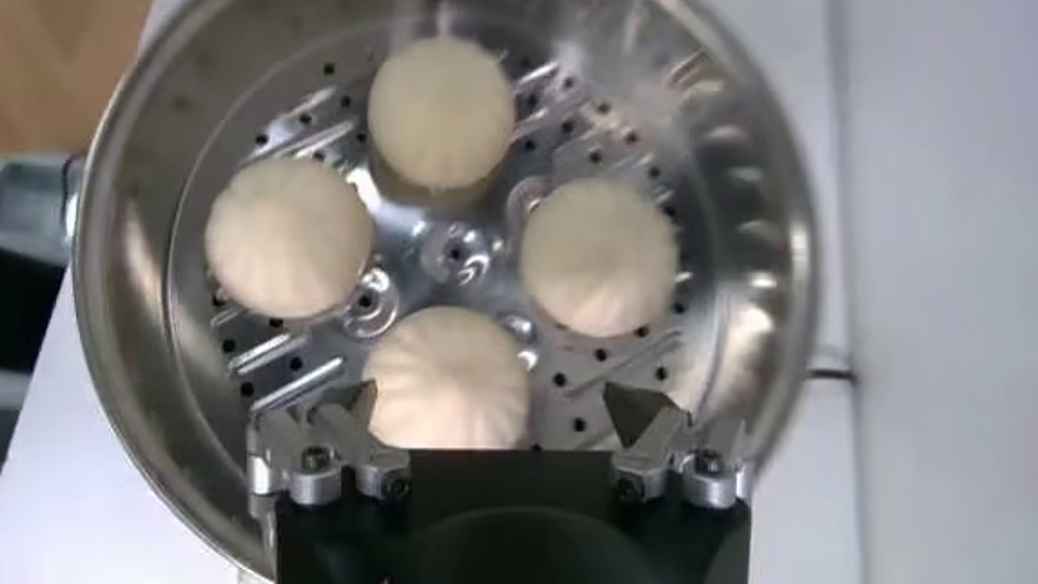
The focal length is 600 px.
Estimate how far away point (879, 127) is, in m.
0.49
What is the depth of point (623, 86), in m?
0.32
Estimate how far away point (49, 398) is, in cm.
41.3
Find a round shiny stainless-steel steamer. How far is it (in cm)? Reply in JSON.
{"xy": [645, 102], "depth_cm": 31.2}
